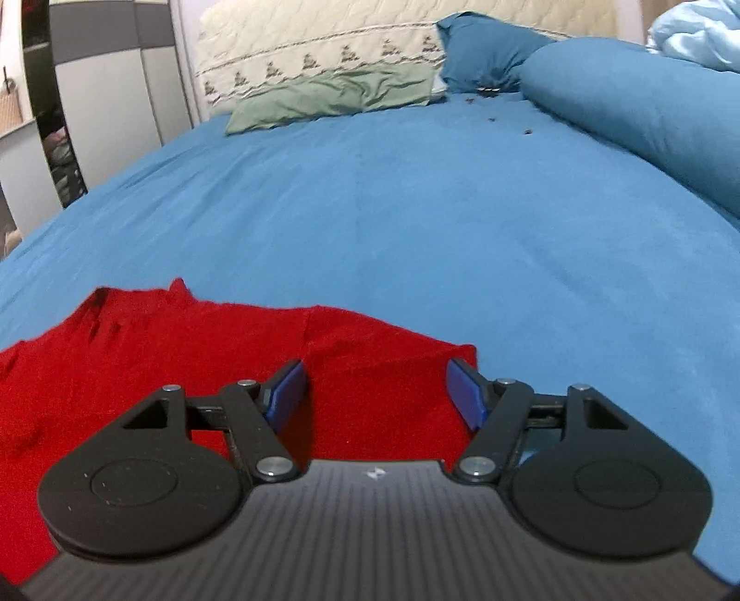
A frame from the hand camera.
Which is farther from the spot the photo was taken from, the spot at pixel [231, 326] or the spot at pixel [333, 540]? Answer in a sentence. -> The spot at pixel [231, 326] is further away.
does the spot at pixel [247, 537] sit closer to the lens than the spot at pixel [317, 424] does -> yes
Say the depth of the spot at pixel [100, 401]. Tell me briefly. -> Maybe 13.9 centimeters.
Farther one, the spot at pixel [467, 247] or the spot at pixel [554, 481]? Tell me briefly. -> The spot at pixel [467, 247].
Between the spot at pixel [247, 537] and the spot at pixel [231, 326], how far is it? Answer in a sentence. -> My estimate is 14.1 centimeters.
